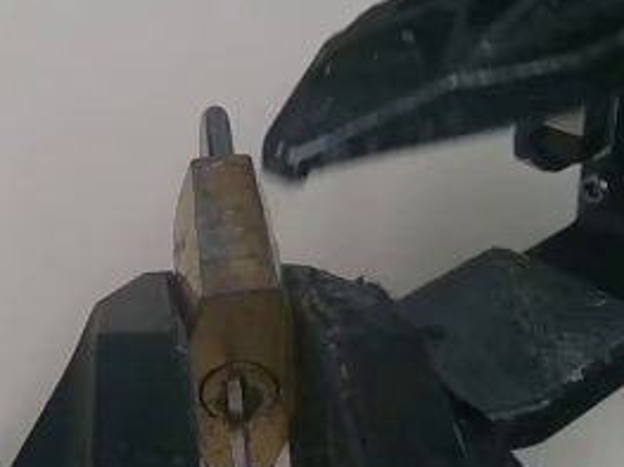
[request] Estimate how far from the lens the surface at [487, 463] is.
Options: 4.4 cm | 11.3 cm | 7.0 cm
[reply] 7.0 cm
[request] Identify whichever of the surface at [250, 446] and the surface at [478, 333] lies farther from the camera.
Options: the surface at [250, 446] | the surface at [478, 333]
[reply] the surface at [478, 333]
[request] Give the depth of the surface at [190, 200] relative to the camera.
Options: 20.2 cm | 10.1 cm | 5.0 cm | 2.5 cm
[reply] 10.1 cm
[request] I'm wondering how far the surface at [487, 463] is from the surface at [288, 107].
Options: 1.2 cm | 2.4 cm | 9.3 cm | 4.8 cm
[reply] 4.8 cm
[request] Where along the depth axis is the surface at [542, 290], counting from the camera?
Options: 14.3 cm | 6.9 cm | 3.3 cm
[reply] 14.3 cm
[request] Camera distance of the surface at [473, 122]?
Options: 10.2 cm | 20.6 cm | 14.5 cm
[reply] 10.2 cm
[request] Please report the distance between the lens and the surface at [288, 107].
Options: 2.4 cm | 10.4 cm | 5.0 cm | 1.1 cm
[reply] 10.4 cm
